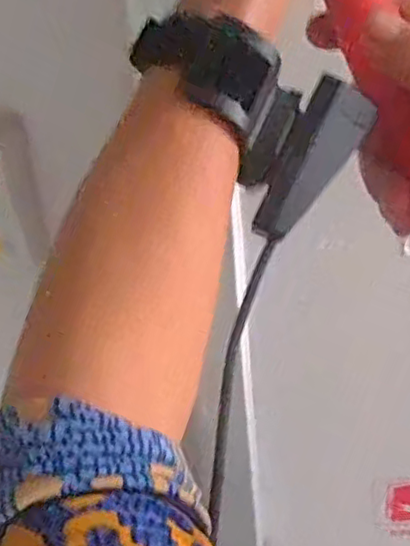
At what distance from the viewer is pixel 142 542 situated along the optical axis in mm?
175

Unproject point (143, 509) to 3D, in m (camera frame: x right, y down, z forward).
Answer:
(-0.020, 0.076, 0.189)

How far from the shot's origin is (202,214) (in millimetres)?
266

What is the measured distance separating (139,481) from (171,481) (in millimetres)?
16

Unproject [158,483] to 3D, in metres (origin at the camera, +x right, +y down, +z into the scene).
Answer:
(-0.016, 0.073, 0.204)

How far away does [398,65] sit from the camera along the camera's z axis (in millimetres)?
281

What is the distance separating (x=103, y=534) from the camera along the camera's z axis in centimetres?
17.4

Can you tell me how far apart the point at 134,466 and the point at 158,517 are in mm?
20

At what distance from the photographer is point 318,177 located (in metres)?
0.290

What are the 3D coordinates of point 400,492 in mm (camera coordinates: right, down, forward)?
(175, 198, 536)

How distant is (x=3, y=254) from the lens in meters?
0.532

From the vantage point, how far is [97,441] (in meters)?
0.200

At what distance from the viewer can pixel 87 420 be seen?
0.203 metres

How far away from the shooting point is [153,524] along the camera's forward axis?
18.5cm
